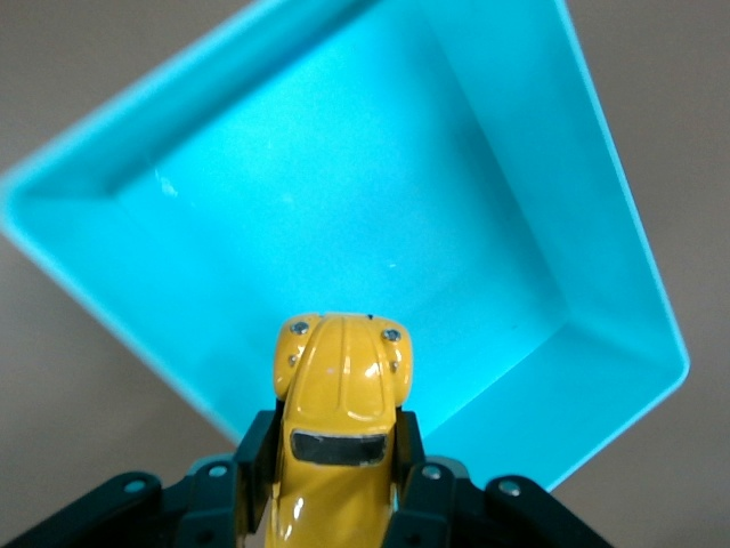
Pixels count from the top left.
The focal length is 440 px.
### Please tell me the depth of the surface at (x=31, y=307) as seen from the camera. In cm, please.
Approximately 27.8cm.

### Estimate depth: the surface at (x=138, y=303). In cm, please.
Its depth is about 22.7cm.

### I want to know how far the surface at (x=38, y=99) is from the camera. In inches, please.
Looks like 9.8in.

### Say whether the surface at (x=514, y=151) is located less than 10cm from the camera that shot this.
Nope

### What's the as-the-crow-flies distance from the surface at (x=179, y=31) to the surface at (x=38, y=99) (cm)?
Approximately 8.9cm.

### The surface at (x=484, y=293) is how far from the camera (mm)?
I'd say 371mm.

